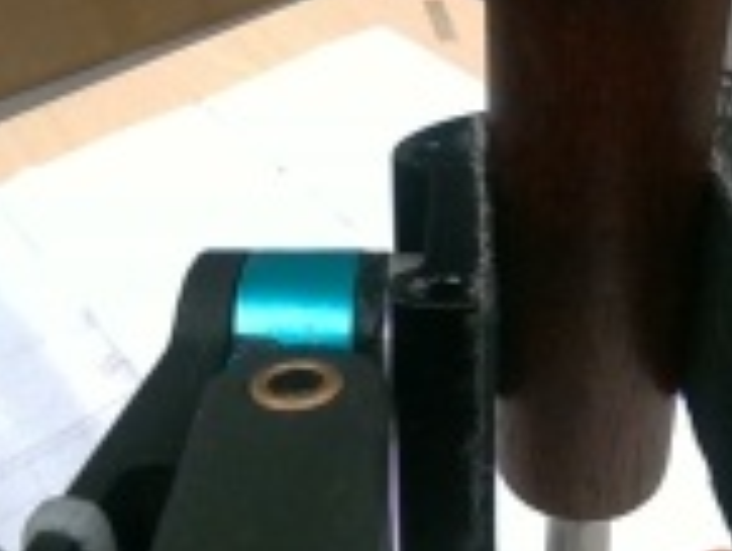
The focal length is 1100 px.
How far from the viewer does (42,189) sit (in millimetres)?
622

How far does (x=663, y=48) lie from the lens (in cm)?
7.9

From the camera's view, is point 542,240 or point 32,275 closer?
point 542,240

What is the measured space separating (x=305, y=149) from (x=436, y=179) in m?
0.53

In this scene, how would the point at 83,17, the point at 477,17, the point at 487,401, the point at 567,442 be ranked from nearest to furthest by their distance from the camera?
1. the point at 487,401
2. the point at 567,442
3. the point at 477,17
4. the point at 83,17

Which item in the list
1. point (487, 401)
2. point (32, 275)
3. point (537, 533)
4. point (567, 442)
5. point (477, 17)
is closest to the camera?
point (487, 401)

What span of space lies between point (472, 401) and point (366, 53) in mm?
632

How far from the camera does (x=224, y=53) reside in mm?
744

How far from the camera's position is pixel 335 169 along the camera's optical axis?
596mm

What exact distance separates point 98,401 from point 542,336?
413 millimetres

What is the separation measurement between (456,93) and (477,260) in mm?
570

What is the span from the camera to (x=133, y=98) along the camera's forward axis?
70.8cm

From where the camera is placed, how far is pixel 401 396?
78 millimetres

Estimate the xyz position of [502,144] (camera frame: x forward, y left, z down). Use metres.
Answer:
(0.090, -0.011, -0.011)

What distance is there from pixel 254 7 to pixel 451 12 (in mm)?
1511

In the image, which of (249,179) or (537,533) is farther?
(249,179)

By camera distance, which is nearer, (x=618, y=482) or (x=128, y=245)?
(x=618, y=482)

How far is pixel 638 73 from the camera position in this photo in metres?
0.08

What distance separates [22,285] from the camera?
0.56m

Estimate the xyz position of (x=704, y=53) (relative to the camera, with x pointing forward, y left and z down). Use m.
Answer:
(0.082, -0.026, -0.017)

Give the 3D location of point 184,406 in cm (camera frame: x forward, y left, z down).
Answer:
(8.1, 1.3, 0.9)

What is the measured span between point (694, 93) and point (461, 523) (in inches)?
1.47

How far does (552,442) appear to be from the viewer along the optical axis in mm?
102
